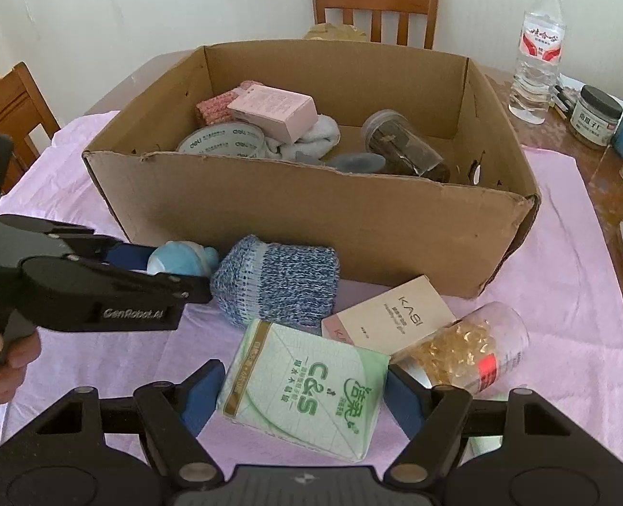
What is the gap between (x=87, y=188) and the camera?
35.3 centimetres

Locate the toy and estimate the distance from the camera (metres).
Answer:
[182, 256], 0.230 metres

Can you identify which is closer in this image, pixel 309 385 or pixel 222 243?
pixel 309 385

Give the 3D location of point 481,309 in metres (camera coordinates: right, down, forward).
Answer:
(0.106, 0.033, 0.203)

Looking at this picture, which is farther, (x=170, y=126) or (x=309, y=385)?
(x=170, y=126)

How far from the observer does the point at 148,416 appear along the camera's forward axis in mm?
70

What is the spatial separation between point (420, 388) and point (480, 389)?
105mm

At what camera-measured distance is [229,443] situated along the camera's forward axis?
19.1cm

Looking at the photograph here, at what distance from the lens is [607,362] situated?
201 millimetres

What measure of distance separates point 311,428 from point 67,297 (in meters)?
0.110

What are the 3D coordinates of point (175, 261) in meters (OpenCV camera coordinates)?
(-0.091, 0.005, 0.226)

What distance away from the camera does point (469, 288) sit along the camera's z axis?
23.7 centimetres

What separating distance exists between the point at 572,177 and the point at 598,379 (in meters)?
0.256

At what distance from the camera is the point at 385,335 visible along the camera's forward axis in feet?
0.680

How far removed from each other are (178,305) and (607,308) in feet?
1.099

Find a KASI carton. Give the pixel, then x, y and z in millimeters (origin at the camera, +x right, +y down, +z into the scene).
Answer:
[389, 315], at (48, 38, 216)

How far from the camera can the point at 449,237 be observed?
19.9 centimetres

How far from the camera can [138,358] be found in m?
0.228

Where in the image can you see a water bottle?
(534,48)

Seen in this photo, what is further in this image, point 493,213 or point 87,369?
point 87,369
